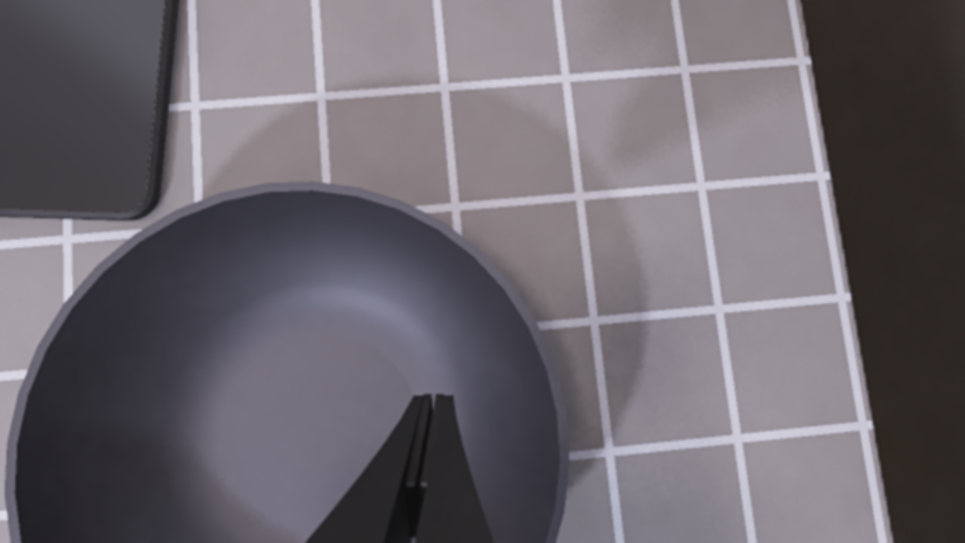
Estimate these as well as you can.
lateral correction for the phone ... Left.
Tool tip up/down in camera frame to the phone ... Up.
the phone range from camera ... 221 mm.
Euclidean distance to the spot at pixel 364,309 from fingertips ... 84 mm.
